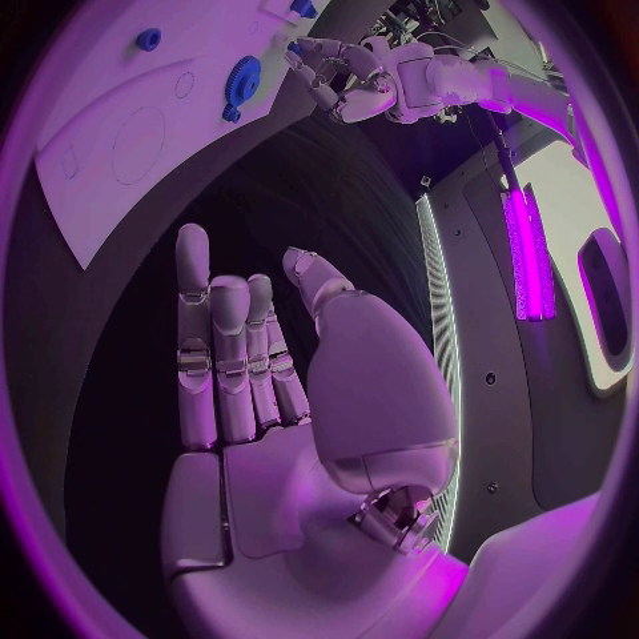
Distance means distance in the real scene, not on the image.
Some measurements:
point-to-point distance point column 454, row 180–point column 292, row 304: 2.922 m
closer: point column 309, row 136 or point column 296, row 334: point column 296, row 334
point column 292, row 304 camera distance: 0.734 m
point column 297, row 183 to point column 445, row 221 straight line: 2.147 m
